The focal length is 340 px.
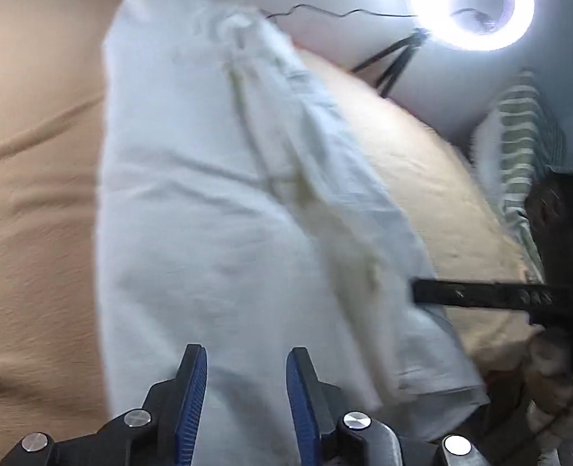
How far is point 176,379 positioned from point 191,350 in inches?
0.71

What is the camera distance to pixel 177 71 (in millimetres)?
280

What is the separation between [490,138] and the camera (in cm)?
88.5

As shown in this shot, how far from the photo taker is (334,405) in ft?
0.273

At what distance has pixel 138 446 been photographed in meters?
0.061

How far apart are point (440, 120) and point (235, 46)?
2.610ft

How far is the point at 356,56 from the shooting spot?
72.0cm

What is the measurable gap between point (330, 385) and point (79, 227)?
14.0 cm

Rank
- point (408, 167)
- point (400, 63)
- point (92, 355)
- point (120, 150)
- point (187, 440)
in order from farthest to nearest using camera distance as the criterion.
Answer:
point (400, 63), point (408, 167), point (120, 150), point (92, 355), point (187, 440)

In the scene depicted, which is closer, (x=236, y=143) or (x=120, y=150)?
(x=120, y=150)

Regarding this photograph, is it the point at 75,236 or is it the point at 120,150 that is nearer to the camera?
the point at 75,236

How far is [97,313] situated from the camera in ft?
0.439

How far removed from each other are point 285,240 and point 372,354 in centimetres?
8.1

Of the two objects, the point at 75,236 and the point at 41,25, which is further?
the point at 41,25

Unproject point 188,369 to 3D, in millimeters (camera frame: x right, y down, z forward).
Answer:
(-29, 41, 95)

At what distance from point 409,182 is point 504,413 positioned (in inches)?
41.94

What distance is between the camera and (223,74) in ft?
1.025

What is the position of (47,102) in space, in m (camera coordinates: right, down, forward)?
(-0.169, -0.101, 0.191)

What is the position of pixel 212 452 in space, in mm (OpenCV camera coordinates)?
(-26, 84, 109)

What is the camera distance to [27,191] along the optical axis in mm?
144

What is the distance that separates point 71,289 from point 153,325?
4.4 centimetres

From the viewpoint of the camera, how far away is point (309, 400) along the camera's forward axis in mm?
84

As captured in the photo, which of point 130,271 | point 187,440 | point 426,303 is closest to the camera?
point 187,440
